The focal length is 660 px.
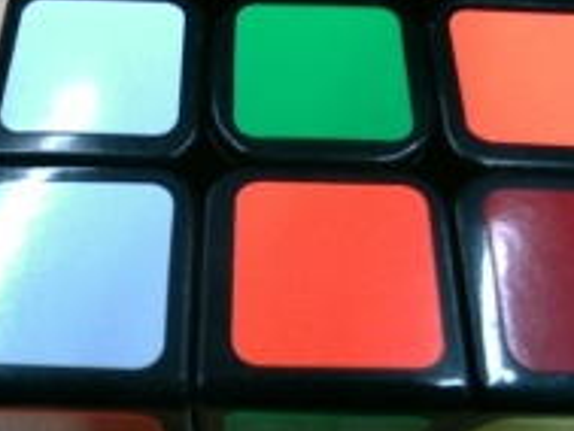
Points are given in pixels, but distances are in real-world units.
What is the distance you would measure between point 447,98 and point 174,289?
0.030 m

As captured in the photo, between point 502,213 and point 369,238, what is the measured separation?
0.038 ft

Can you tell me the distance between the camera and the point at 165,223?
5.3 cm

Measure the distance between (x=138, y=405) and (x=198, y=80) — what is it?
2.9 centimetres

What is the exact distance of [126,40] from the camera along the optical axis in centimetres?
6.1

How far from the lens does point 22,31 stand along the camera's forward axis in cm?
6.1

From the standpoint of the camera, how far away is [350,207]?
0.180 feet

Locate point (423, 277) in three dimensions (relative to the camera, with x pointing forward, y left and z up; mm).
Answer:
(52, -10, -5)

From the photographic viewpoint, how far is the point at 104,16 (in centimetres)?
6.2

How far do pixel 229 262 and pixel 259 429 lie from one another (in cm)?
1.4

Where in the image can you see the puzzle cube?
(314, 186)

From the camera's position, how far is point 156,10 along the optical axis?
0.207ft

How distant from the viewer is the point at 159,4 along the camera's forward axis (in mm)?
63

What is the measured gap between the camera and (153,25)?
6.2cm

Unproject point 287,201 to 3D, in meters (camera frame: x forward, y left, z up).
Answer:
(0.055, 0.000, 0.001)
